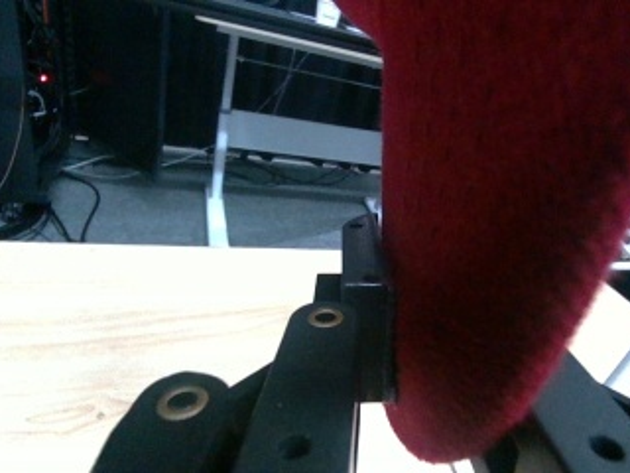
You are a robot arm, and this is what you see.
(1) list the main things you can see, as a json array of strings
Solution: ["black gripper", "fuzzy red item", "light wooden table", "metal desk frame", "cables", "grey floor"]
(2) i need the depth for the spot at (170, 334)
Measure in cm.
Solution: 36.4 centimetres
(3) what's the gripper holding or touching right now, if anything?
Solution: it's holding something soft, fuzzy and dark red.
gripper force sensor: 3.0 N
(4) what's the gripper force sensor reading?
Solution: the gripper force sensor reads 3.0 N.
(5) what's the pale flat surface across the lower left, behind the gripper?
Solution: it's a light wooden tabletop.
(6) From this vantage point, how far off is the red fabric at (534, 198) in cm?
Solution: 4.8 centimetres
